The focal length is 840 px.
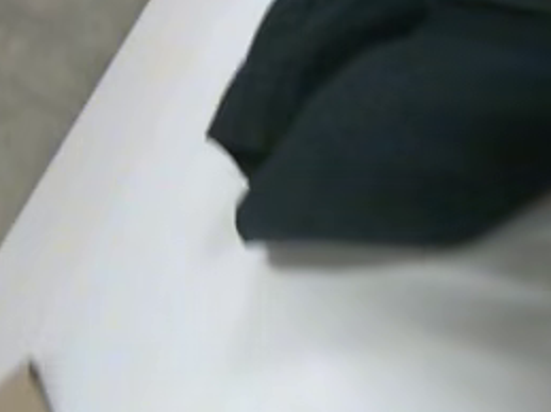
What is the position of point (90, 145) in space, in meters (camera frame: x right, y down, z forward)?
(-0.135, -0.047, 0.654)

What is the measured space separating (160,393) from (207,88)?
20.7 cm

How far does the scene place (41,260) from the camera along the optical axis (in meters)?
0.604

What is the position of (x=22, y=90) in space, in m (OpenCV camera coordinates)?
(-0.198, -0.094, 0.703)

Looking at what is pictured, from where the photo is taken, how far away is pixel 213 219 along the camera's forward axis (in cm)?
43.3

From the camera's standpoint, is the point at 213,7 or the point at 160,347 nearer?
the point at 160,347

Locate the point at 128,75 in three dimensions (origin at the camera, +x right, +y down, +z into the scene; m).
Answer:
(-0.111, -0.103, 0.670)

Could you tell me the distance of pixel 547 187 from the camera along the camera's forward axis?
0.259m

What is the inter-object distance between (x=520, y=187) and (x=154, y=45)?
44.8 cm

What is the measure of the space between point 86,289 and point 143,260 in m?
0.059

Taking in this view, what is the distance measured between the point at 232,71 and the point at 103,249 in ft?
0.431

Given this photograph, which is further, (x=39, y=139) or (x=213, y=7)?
(x=39, y=139)

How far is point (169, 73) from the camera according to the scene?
0.599 metres

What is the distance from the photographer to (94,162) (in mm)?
626

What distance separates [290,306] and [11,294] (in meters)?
0.331

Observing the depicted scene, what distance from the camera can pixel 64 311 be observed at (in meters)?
0.526

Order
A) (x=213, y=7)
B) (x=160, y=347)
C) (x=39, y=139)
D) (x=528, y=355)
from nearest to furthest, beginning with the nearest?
(x=528, y=355) → (x=160, y=347) → (x=213, y=7) → (x=39, y=139)

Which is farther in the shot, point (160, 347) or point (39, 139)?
point (39, 139)

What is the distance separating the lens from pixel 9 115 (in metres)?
0.701

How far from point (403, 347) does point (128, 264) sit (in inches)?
9.25

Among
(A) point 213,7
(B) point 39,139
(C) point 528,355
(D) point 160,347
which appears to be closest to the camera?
(C) point 528,355

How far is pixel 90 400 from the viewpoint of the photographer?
440 millimetres

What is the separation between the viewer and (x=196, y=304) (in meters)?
0.405
